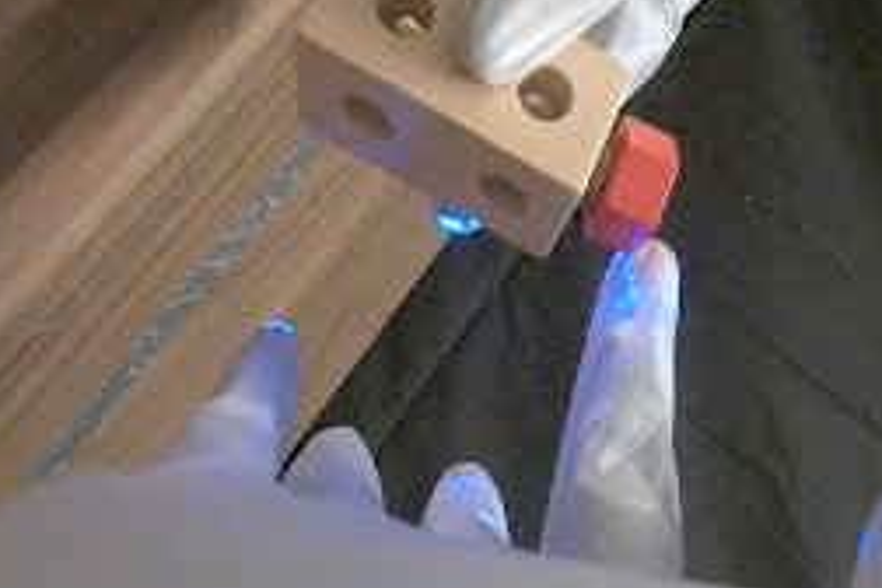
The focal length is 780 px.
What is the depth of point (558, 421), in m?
0.616
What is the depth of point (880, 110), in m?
0.724
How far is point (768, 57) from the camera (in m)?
0.720
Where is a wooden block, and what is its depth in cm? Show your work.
Position in the image: (495, 145)
Edges: (309, 1), (593, 173)
Apparent span = √((593 − 309)² + (173 − 1)²) = 332 px
Physical span ≈ 5.8 cm
Depth = focal length × physical span / apparent span = 780 × 5.8 / 332 = 13.6 cm
